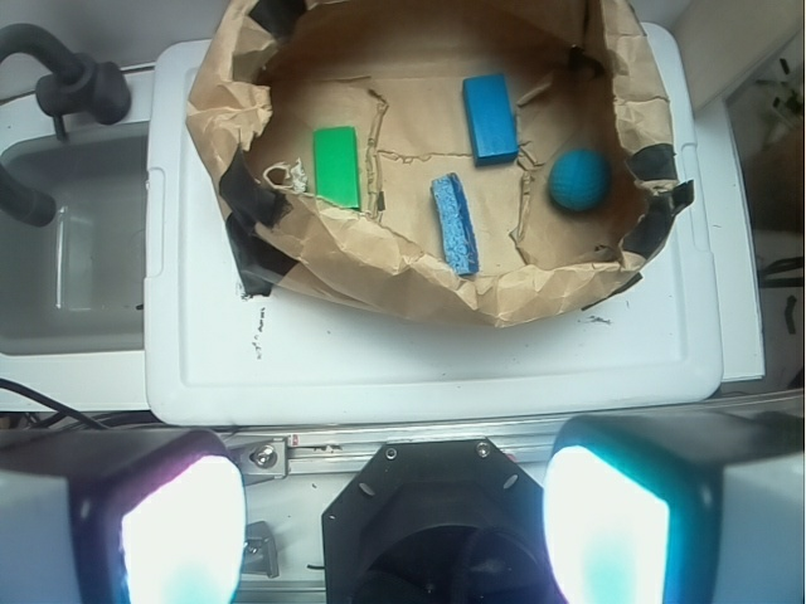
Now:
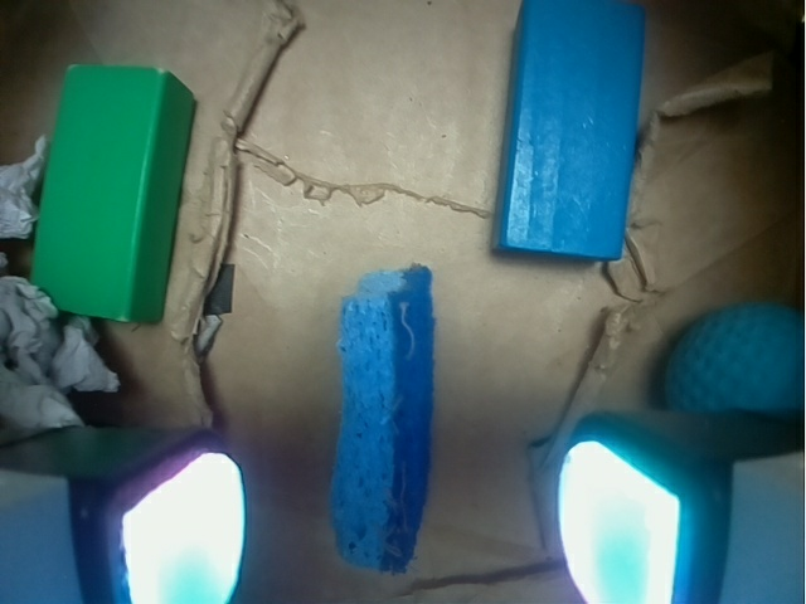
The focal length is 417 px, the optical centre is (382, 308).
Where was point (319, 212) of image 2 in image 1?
[409, 167]
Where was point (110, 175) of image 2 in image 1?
[341, 162]
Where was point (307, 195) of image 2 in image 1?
[404, 162]
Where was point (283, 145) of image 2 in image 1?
[391, 147]
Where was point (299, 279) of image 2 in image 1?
[408, 192]
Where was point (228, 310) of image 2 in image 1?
[384, 208]
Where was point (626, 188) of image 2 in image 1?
[513, 130]
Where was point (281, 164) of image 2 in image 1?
[392, 152]
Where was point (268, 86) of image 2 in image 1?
[381, 128]
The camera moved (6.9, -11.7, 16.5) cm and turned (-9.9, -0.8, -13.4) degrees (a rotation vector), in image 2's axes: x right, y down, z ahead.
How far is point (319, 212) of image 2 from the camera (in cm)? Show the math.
Match in image 1: (409, 167)
Lens distortion: small
Corrected for the turn = (409, 167) rotated by (9.9, 0.8, 13.4) degrees = (460, 93)
Parallax in x = 460 - 319 = 141 px
Pixels from centre = 460 - 382 = 78 px
Depth = (focal length * move right - pixels from centre * move ahead) / parallax = (417 * 6.9 - 78 * 16.5) / 141 = (2877.3 - 1287) / 141 = 1590.3 / 141 = 11.3 cm
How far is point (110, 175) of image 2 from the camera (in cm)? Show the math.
Match in image 1: (341, 162)
Lens distortion: too large to triangulate
Estimated depth ~ 9.4 cm
